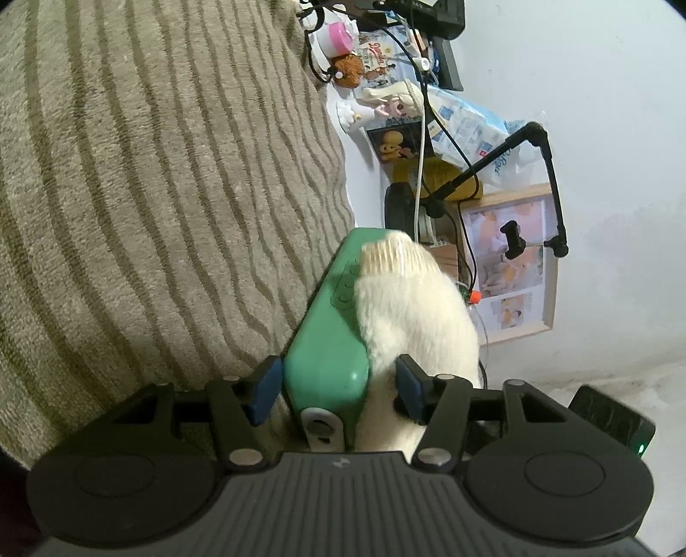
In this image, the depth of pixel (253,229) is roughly 6 inches.
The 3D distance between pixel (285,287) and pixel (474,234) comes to 21 inches.
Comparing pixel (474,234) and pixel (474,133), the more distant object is pixel (474,234).
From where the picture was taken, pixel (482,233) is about 24 inches away.
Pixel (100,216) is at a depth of 3 inches.
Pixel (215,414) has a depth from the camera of 3 inches.
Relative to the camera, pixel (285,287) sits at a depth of 7 inches.
